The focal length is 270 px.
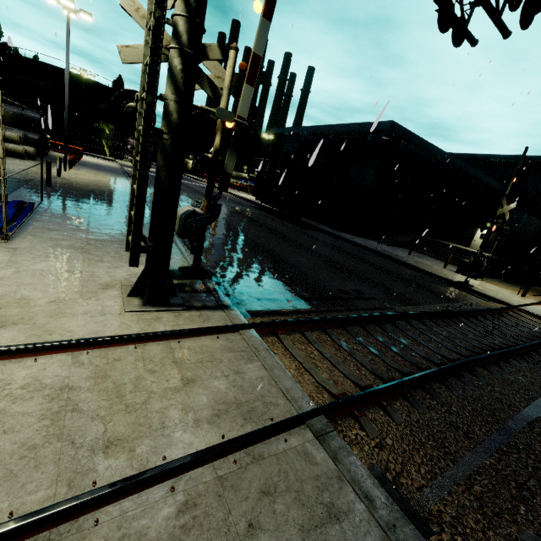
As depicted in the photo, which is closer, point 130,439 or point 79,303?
point 130,439

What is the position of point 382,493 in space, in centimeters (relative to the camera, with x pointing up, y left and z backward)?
(-230, -116, -279)

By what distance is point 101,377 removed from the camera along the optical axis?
3.32m

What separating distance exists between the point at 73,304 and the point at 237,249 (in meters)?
7.57

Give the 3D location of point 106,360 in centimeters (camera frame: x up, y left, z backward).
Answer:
(-120, 217, -360)

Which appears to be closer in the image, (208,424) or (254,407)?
(208,424)

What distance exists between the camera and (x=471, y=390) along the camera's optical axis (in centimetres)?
546

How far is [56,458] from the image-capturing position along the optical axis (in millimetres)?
2383

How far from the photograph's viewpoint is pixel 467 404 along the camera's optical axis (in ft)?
16.4

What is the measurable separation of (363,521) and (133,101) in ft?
21.1

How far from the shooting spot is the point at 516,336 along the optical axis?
9.65 metres

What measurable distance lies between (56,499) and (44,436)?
0.64 metres

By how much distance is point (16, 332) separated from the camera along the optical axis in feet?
12.0

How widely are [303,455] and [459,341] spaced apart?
6.98 m

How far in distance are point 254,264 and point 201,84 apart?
20.6 feet

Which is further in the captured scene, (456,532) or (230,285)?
(230,285)

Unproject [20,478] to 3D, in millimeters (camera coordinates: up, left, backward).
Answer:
(-1684, 2018, -2186)

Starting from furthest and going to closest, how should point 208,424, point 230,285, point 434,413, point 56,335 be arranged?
1. point 230,285
2. point 434,413
3. point 56,335
4. point 208,424

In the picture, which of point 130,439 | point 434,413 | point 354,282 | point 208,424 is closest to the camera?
point 130,439

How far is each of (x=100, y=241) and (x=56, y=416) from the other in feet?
20.3

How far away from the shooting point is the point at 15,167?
16.6 meters

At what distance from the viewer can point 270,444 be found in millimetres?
3031

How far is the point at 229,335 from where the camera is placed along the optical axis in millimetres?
4879
